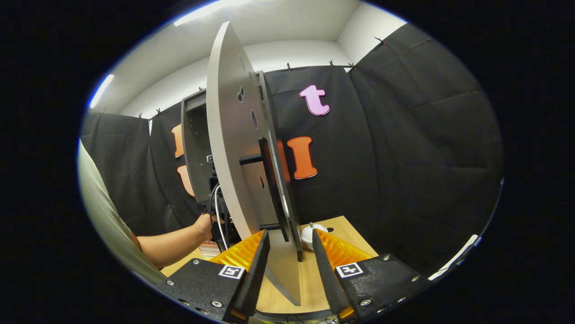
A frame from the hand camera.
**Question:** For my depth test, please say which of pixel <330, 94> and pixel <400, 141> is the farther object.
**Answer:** Pixel <330, 94> is the more distant one.

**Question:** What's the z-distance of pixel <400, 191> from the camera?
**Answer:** Roughly 0.799 m from the viewpoint.

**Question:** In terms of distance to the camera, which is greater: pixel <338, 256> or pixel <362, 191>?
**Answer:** Pixel <362, 191> lies farther out.

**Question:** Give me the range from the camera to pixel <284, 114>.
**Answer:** Depth: 0.934 m.

